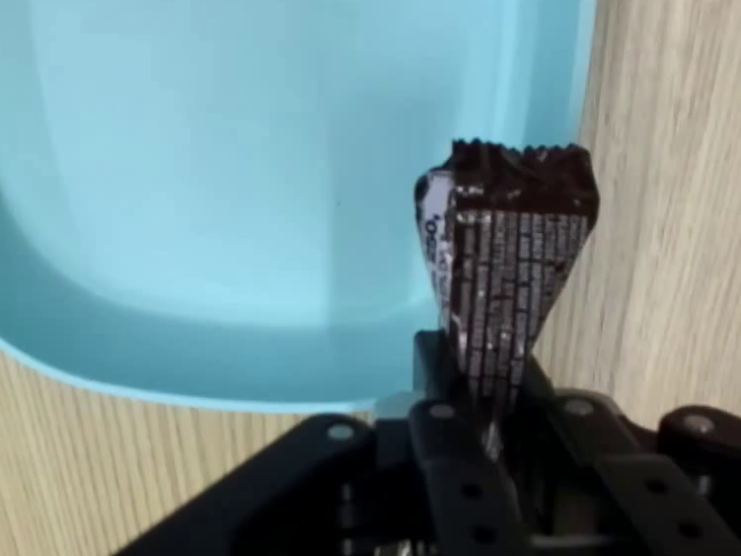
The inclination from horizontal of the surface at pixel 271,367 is 71°.
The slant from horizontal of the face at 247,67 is 0°.
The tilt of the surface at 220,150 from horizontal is 1°.
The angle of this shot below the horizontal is 66°.
